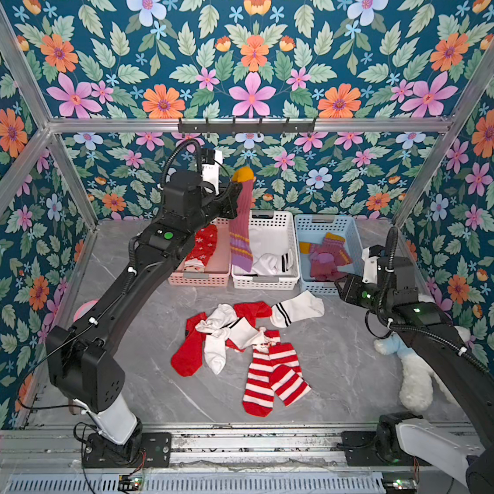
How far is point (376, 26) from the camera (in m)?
0.765
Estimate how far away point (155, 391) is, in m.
0.846
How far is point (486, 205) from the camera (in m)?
0.851
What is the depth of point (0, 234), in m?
0.789
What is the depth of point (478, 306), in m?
0.892
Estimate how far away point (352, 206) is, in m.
1.220
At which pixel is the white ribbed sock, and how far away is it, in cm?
(223, 325), 92.2 cm
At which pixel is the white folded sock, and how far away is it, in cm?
(306, 305), 99.1 cm
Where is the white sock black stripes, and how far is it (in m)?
(286, 259), 1.077 m
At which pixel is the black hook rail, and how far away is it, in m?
(259, 127), 0.931 m
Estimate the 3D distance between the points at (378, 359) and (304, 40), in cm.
86.0
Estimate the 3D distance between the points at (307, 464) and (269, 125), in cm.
88.5
